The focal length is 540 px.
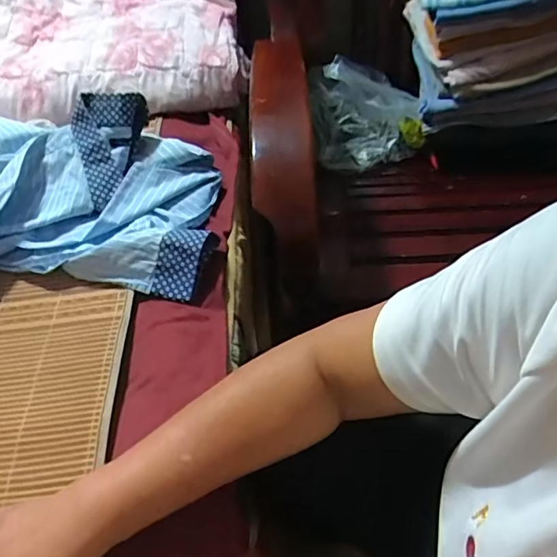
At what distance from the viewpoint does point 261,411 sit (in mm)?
413

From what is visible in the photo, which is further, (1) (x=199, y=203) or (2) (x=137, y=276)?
(1) (x=199, y=203)

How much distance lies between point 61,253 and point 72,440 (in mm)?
222

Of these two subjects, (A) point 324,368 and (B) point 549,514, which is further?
(A) point 324,368

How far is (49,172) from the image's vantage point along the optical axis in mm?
674

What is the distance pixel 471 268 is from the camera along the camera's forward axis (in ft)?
1.058

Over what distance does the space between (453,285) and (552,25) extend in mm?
710

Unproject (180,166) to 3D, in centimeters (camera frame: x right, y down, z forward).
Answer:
(-12.4, -14.3, 68.7)

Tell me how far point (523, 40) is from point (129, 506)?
2.775 ft

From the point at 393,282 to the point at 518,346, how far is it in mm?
515

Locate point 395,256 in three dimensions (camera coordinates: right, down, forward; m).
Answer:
(0.171, -0.032, 0.789)

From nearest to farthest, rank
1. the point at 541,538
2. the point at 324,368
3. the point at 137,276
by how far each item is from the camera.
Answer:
1. the point at 541,538
2. the point at 324,368
3. the point at 137,276

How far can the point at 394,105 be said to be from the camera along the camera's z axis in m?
0.943

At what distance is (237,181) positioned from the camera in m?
0.758

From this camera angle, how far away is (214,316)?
585 millimetres

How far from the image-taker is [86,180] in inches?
25.54

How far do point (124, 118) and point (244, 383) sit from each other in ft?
1.316

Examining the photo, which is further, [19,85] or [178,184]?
[19,85]

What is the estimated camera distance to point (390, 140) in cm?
94.3

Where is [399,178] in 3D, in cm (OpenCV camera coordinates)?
(21.0, -17.5, 93.7)

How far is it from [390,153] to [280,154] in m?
0.401

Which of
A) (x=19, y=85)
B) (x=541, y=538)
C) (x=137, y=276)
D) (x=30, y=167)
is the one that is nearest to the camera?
(x=541, y=538)

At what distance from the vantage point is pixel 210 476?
40.9 cm
